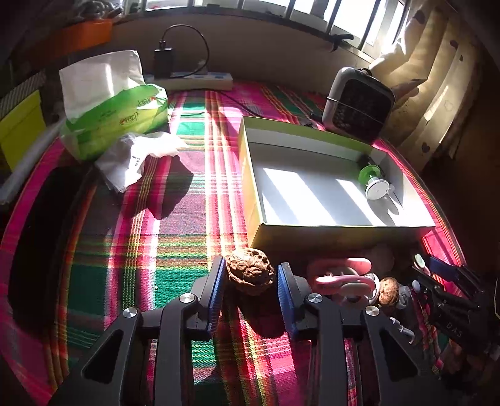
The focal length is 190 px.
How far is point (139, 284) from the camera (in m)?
0.106
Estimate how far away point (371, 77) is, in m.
0.211
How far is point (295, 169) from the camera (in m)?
0.206
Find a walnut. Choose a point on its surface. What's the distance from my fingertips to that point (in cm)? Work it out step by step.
Where the fingertips would meet: at (249, 262), depth ≈ 13.1 cm
Walnut: at (250, 271), depth ≈ 10.5 cm
Forward = object depth - fingertip depth = 10.5 - 13.1 = -2.6 cm
Right of the fingertips ≈ 0.1 cm
Down from the fingertips ≈ -0.2 cm
Straight-line distance = sqrt(forward^2 + right^2 + down^2) = sqrt((-2.6)^2 + 0.1^2 + (-0.2)^2) = 2.6 cm
